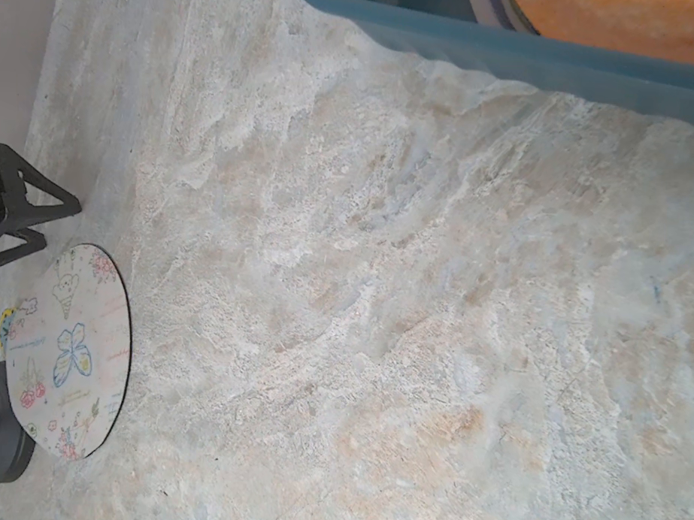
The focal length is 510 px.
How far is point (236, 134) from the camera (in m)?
0.378
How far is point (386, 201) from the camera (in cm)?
29.9
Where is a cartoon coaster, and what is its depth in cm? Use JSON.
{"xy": [68, 340], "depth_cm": 47.7}
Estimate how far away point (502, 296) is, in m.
0.256
